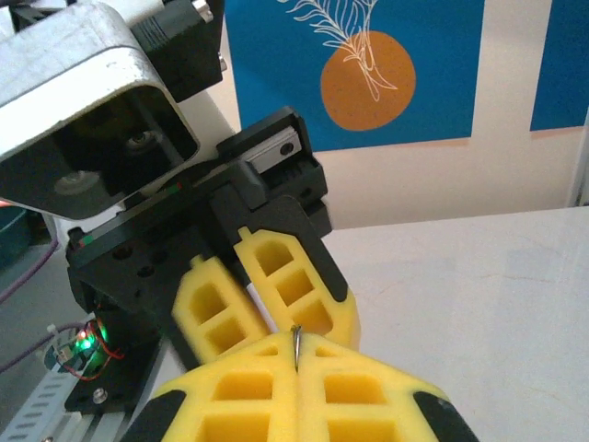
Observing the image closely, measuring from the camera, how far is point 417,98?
627mm

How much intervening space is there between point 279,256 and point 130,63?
0.07m

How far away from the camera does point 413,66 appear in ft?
1.99

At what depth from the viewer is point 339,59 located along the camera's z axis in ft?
1.96

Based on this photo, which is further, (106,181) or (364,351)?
(364,351)

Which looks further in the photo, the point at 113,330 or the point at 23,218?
the point at 23,218

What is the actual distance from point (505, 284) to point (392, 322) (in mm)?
168

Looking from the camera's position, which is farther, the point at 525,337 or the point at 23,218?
the point at 23,218

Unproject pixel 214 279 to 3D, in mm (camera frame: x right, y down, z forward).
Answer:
(-25, 19, 118)

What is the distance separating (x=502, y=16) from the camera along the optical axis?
0.58m

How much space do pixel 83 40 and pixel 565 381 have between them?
0.43m

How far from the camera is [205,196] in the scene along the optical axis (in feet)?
0.41

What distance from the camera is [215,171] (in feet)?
0.45

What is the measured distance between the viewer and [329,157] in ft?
2.18

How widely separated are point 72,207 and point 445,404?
0.335ft

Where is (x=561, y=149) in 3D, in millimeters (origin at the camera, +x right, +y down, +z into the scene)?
(505, -134, 671)

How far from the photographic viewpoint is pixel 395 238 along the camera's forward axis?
1.961ft
